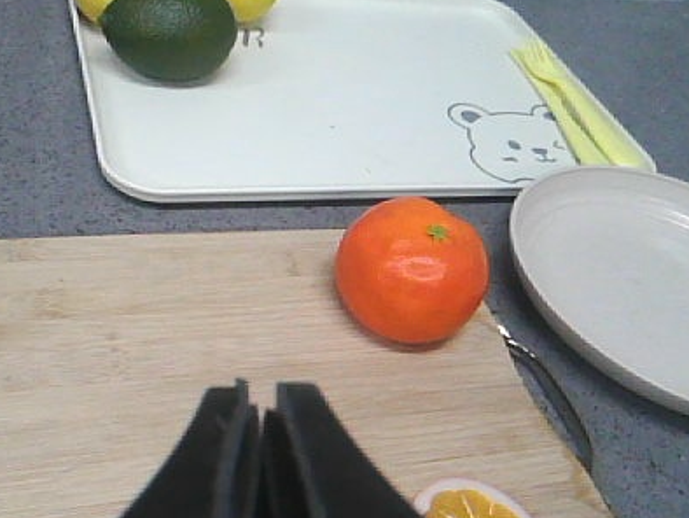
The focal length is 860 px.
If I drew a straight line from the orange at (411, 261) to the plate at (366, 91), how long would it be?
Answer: around 25.2 cm
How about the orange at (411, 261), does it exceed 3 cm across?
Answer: yep
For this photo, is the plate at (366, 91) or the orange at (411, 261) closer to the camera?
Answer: the orange
